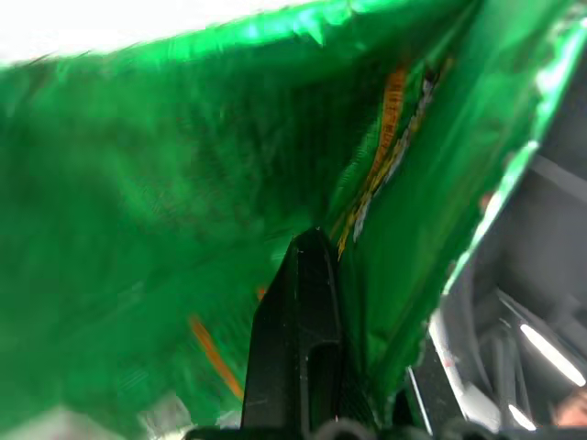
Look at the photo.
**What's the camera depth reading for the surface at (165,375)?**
114 mm.

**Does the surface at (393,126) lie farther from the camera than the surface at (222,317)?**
no

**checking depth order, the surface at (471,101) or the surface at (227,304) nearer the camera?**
The surface at (471,101), it seems.

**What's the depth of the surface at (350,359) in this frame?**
63 mm from the camera.

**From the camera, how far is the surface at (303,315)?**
Depth: 64 mm.

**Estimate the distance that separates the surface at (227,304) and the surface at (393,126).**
That's roughly 71 mm.

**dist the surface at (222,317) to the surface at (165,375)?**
I'd say 28 mm.

